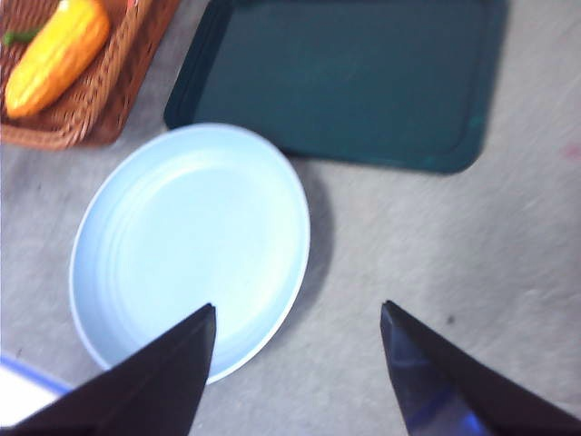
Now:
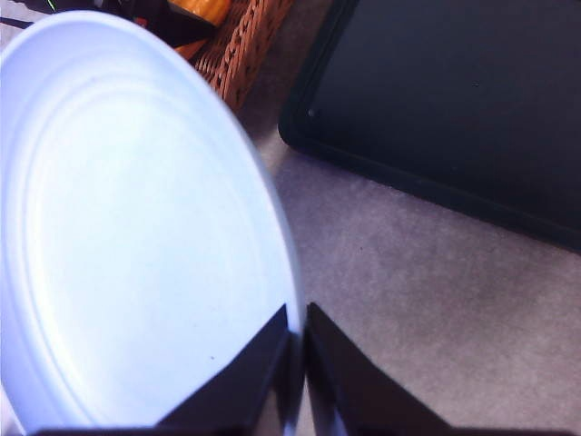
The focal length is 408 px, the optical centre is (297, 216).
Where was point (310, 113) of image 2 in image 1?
[192, 105]
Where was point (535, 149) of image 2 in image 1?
[368, 102]
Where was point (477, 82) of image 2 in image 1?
[321, 61]
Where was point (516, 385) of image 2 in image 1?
[382, 283]
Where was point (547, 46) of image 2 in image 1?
[367, 28]
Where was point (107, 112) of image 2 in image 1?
out of view
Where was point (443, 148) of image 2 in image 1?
[302, 114]
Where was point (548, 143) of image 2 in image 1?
[377, 96]
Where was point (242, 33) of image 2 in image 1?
[119, 37]
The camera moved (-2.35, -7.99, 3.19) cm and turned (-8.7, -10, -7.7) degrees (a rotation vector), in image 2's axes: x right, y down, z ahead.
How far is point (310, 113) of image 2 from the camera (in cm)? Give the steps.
In image 1: (192, 105)
Lens distortion: small
Corrected for the turn = (192, 105) rotated by (8.7, 10, 7.7) degrees = (282, 30)
Disparity in y = 30 - 113 = -83 px
Pixels from centre = 30 - 216 = -186 px
Depth = (focal length × move down - pixels from centre × move ahead) / disparity = (408 × (-7.99) - (-186) × 3.19) / (-83) = (-3259.92 - (-593.34)) / (-83) = -2666.58 / (-83) = 32.1 cm
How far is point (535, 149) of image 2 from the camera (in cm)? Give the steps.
In image 1: (368, 102)
Lens distortion: small
Corrected for the turn = (368, 102) rotated by (8.7, 10, 7.7) degrees = (472, 41)
Disparity in y = 41 - 149 = -108 px
Pixels from centre = 41 - 216 = -175 px
Depth = (focal length × move down - pixels from centre × move ahead) / disparity = (408 × (-7.99) - (-175) × 3.19) / (-108) = (-3259.92 - (-558.25)) / (-108) = -2701.67 / (-108) = 25.0 cm
